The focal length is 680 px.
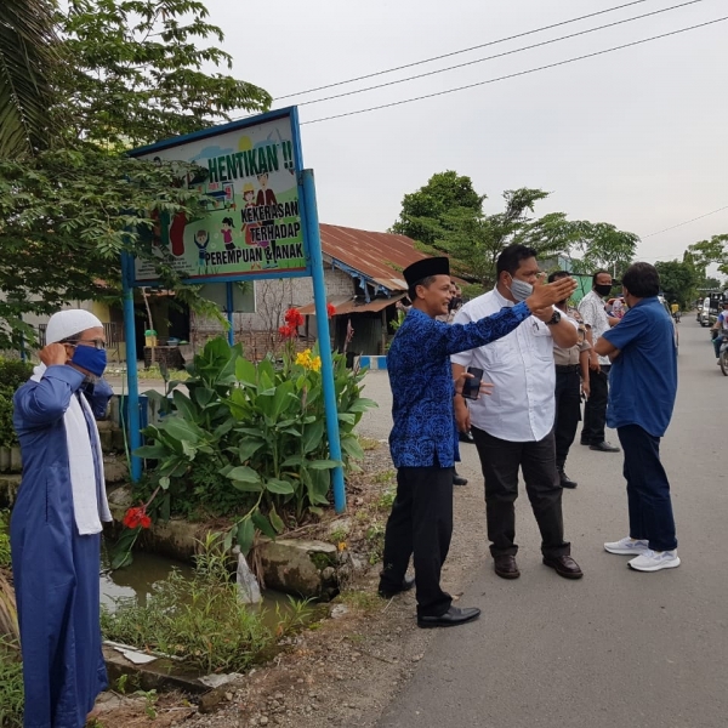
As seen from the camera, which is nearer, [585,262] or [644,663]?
[644,663]

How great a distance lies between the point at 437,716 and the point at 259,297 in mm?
18220

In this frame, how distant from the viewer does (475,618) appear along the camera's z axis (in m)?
3.54

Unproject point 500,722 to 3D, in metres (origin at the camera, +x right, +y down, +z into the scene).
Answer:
(0.54, 1.41, 2.69)

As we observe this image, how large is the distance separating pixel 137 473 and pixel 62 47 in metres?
3.61

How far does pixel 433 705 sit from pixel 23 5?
5.57 metres

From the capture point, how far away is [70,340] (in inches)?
111

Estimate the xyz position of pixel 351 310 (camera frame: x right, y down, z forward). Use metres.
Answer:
(-0.35, -1.46, 18.53)

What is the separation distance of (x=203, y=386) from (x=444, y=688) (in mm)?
3067

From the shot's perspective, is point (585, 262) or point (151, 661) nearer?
point (151, 661)

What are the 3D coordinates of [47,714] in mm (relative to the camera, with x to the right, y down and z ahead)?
(-1198, 1327, 2590)

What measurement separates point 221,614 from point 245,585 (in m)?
0.42

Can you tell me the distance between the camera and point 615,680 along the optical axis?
9.62 ft

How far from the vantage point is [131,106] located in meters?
7.34

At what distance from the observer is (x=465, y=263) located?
67.2ft

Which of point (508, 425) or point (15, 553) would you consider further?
point (508, 425)

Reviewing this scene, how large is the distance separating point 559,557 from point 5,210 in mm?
4132

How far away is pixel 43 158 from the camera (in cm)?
510

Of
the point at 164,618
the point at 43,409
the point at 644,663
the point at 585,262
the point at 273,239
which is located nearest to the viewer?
the point at 43,409

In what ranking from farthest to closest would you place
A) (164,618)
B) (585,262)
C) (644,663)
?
(585,262)
(164,618)
(644,663)

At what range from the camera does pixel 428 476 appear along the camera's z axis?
3.43 metres

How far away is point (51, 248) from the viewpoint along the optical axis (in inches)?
212

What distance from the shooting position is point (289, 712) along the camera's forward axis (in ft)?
9.26
